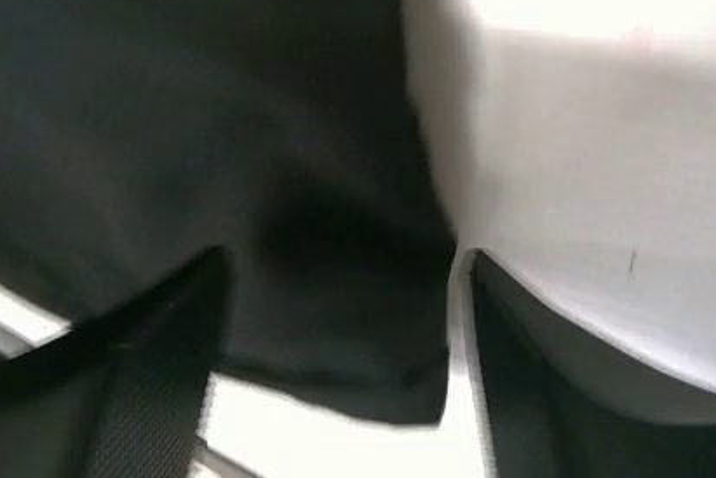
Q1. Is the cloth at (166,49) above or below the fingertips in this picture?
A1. Above.

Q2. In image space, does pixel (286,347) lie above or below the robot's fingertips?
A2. Below.

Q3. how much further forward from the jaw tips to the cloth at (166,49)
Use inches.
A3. 1.7 inches.

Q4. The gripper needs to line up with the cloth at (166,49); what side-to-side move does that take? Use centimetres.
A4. Left 4.3 centimetres.

